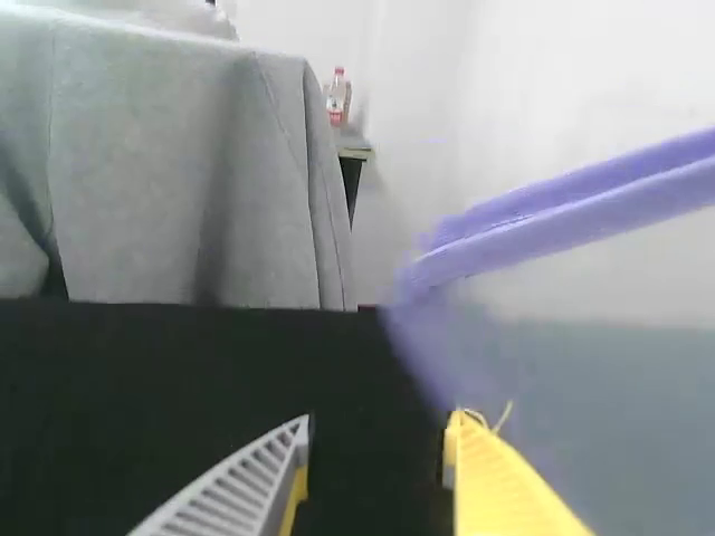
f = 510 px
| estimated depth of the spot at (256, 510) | 9 cm |
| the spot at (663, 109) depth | 91 cm |
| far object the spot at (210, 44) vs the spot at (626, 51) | The spot at (626, 51) |
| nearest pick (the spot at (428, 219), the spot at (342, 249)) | The spot at (342, 249) |
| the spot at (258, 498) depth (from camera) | 9 cm |
